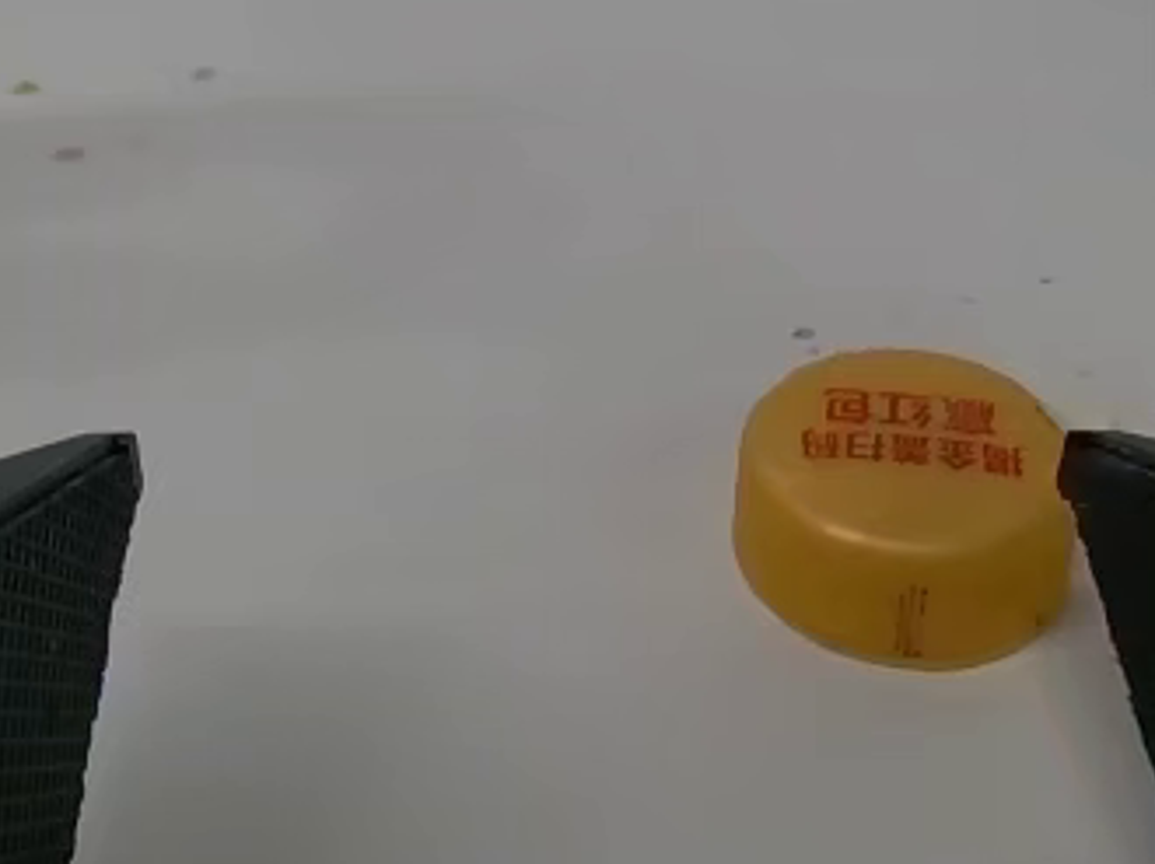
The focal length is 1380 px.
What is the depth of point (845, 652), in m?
0.127
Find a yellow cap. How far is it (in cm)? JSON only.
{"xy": [904, 501], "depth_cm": 12.3}
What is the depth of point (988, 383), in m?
0.134
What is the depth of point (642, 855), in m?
0.108
